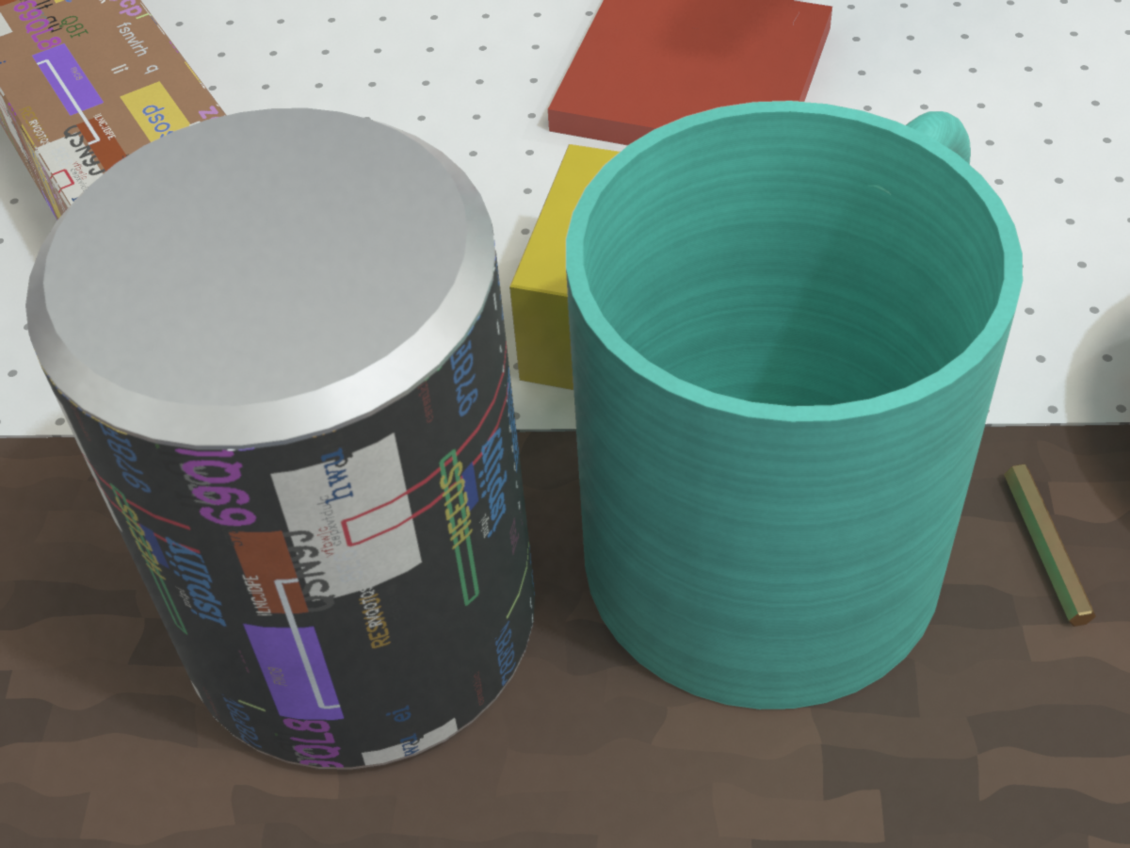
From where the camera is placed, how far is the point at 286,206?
24.1 cm

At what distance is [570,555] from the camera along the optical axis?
329mm

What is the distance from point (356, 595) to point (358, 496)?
26 millimetres

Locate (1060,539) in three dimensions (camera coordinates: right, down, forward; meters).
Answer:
(0.106, 0.025, 0.322)

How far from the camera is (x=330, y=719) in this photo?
0.279 meters

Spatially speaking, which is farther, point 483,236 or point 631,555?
point 631,555

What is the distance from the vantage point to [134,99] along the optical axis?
37.6 centimetres

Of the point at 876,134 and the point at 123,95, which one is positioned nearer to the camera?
the point at 876,134

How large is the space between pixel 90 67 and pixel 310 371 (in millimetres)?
204

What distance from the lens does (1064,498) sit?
33.2 cm

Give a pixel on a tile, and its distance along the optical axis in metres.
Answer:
(685, 62), 0.421 metres

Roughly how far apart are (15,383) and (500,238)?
125mm

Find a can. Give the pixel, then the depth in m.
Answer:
[301, 423], 0.216 m

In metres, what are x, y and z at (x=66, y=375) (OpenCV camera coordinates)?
(-0.074, -0.007, 0.223)

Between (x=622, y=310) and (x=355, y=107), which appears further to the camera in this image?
(x=355, y=107)

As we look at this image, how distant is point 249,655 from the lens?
26.3 cm

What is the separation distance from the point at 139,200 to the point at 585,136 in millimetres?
191

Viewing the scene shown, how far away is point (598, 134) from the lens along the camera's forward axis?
41.2 cm

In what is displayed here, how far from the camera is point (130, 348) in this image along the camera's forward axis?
22.3cm
